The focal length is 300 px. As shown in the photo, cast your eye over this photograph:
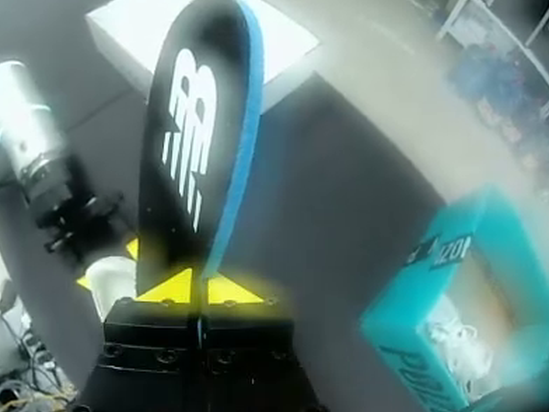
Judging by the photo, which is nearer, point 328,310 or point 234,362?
point 234,362

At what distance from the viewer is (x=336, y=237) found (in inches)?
18.74

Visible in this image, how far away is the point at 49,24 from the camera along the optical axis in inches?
19.57

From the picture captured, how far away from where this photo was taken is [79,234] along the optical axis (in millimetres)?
392

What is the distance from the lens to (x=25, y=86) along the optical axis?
0.954 feet

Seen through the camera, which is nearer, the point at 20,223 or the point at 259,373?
the point at 259,373

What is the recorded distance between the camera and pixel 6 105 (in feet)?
0.88

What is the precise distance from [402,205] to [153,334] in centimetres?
52.2

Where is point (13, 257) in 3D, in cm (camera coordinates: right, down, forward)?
(-42.3, 10.7, 34.8)

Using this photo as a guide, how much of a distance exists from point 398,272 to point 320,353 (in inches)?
7.26

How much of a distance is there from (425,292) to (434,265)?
0.05 metres

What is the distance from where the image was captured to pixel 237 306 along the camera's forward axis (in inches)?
3.65

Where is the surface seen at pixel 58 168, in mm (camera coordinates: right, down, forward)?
(-279, -41, 309)

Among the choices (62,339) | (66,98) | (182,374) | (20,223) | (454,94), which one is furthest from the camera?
(454,94)

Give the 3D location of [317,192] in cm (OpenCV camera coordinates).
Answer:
(7.1, -2.1, 49.2)

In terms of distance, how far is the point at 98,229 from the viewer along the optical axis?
400 mm

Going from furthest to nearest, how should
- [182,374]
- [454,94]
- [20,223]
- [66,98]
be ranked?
[454,94] > [66,98] > [20,223] > [182,374]

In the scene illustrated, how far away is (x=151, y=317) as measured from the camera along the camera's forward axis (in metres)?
0.08

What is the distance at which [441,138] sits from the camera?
1.67 metres

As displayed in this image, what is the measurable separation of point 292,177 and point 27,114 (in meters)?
0.42

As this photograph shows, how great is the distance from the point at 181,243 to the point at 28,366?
1.24 metres

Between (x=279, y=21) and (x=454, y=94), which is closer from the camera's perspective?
(x=279, y=21)

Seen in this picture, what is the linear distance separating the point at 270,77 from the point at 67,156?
1.235 ft
